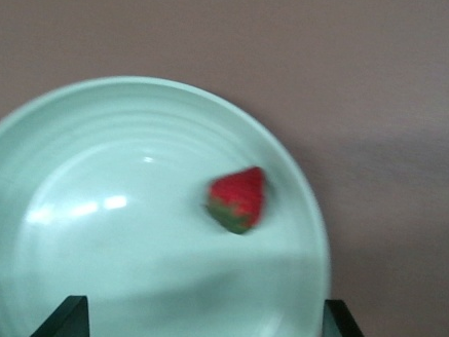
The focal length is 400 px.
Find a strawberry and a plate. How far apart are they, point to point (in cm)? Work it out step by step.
Strawberry: pixel (235, 196), depth ≈ 19.7 cm
Plate: pixel (76, 199), depth ≈ 21.9 cm
Offset across the image ≈ 8.8 cm
Depth offset = 21.9 - 19.7 = 2.2 cm
Distance = sqrt(offset across the image^2 + depth offset^2) = sqrt(8.8^2 + 2.2^2) = 9.1 cm
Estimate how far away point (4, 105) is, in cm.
22.4
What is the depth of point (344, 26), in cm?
23.2
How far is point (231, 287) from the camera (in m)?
0.221
